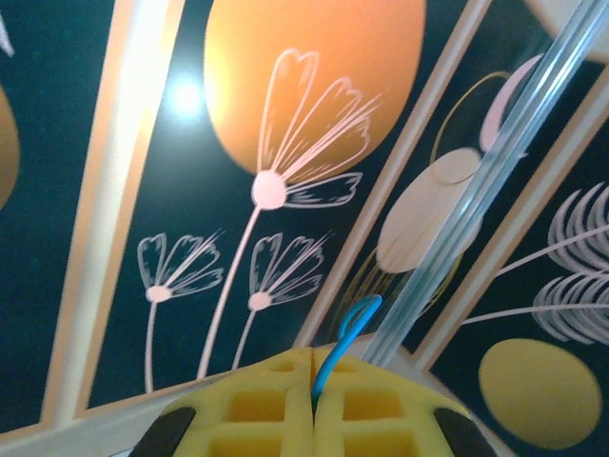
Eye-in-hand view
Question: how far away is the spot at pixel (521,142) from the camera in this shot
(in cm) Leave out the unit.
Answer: 63.1

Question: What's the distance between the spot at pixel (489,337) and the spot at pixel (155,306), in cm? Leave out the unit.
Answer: 58.3

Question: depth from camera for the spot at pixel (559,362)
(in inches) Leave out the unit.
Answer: 23.7

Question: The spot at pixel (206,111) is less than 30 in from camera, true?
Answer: Yep

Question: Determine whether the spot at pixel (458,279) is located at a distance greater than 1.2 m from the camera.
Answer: Nope

